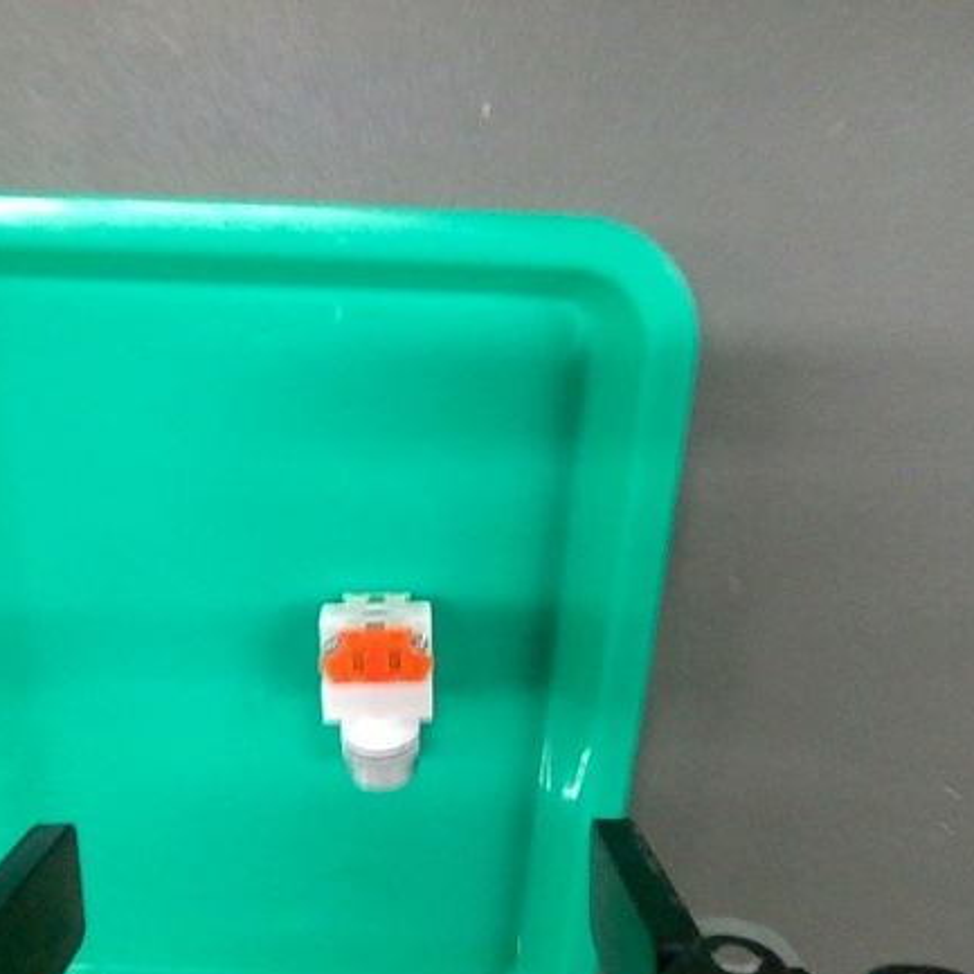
From the wrist camera view, how far is the green tray at pixel (x=109, y=437) from the fingertips? Use cm.

17.4 centimetres

